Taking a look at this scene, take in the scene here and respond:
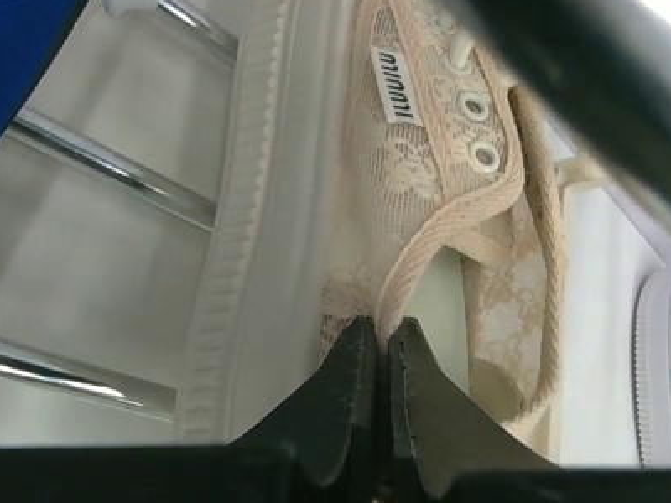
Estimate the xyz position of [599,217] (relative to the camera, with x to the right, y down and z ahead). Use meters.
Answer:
(0.188, -0.024, 0.454)

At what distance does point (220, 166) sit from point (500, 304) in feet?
0.37

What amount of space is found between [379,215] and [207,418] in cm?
6.2

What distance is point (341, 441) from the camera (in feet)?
0.26

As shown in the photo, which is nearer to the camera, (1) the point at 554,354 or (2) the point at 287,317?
(2) the point at 287,317

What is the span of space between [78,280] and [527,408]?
5.26 inches

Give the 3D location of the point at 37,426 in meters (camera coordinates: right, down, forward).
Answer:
(-0.081, 0.048, 0.184)

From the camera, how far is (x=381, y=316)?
5.53 inches

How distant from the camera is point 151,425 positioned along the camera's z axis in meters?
0.21

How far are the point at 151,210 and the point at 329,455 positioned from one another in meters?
0.16

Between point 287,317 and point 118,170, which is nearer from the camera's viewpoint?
point 287,317

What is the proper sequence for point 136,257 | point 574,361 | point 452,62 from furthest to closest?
point 574,361, point 136,257, point 452,62

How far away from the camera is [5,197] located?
188 millimetres

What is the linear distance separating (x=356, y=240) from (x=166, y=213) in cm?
9.3

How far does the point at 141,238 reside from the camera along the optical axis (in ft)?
0.70

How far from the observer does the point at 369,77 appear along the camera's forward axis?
0.17 metres

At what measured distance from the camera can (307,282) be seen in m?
0.15

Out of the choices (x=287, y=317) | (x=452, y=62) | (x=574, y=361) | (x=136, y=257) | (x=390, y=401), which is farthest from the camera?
(x=574, y=361)

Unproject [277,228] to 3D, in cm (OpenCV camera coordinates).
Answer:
(-1.4, -0.6, 16.1)

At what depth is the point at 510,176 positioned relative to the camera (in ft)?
0.54

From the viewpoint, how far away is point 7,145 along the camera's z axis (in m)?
0.19

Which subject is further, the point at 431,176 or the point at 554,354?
the point at 554,354

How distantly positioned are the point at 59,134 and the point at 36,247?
0.115ft
